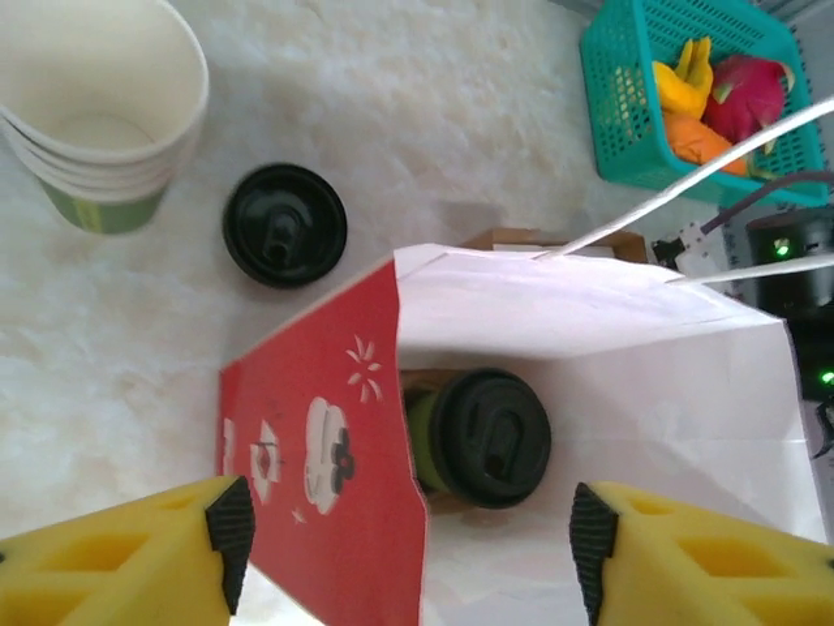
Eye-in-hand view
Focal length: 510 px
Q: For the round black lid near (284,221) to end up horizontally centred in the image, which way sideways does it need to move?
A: right
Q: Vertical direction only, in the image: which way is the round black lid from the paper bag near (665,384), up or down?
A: up
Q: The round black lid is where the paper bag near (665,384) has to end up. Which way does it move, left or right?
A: left
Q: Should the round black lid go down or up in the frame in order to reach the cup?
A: up
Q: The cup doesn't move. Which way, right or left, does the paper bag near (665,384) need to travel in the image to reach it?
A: left
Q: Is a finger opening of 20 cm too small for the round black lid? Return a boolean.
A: false
